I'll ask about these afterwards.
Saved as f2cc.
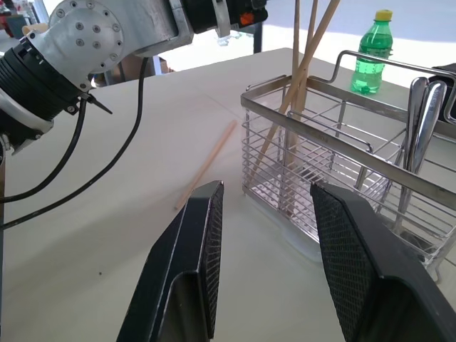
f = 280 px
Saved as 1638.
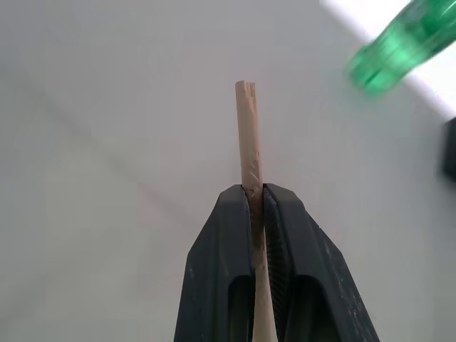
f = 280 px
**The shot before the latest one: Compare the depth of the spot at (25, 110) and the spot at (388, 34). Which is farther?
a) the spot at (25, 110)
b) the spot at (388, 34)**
b

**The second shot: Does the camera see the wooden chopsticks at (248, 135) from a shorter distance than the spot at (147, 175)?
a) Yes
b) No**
a

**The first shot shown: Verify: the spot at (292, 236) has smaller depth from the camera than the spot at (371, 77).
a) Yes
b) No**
a

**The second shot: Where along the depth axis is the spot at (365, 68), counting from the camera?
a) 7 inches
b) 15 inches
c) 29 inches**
b

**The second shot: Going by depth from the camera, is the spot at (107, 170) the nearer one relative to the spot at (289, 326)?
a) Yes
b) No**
b

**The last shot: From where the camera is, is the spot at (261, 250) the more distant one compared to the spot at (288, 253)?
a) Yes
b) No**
a

